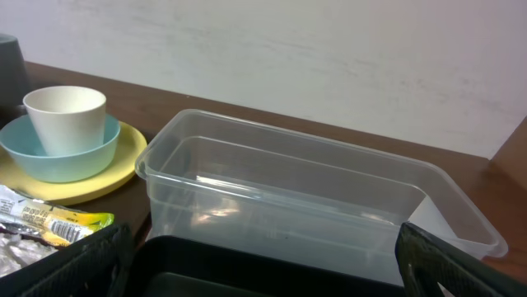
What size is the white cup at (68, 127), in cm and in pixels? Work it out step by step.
True size ≈ 8.2 cm
Edges: (62, 86), (72, 153)
Size in pixels = √((72 − 62)² + (153 − 86)²) = 68 px
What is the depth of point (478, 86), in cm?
53.8
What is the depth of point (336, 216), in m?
0.204
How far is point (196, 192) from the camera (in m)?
0.216
